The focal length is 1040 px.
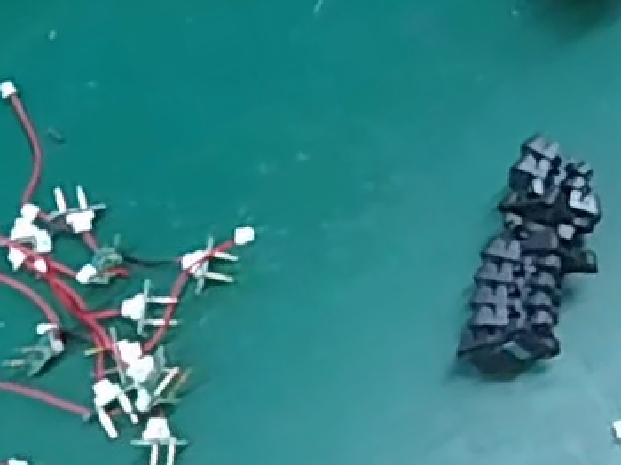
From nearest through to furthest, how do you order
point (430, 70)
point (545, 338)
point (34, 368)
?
point (545, 338) → point (34, 368) → point (430, 70)

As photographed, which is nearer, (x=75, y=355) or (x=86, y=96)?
(x=75, y=355)

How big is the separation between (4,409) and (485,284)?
142mm

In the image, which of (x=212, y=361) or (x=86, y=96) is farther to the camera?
(x=86, y=96)

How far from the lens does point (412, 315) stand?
319mm

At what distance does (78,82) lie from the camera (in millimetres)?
367

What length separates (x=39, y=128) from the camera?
35.8 cm

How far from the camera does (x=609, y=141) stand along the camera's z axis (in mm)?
332

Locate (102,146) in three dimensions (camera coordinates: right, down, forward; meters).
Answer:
(-0.069, -0.029, 0.353)

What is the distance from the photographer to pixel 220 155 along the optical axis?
0.35 m

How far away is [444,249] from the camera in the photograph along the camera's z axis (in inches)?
12.78

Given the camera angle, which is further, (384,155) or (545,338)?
(384,155)

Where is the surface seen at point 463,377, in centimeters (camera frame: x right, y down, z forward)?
(4.6, 4.3, 30.9)

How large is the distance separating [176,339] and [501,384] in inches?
3.81

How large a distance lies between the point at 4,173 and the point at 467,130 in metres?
0.15

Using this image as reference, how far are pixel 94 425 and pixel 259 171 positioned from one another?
0.09 meters

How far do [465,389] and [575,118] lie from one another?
9.8 centimetres

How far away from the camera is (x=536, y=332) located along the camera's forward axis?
0.940 feet

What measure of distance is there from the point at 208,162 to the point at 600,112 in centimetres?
13.2

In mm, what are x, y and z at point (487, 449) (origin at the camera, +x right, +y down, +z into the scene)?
(51, 62, 300)

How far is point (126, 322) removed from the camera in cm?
31.6

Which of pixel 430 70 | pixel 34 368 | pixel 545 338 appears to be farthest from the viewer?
pixel 430 70

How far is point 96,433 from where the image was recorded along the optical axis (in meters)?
0.31
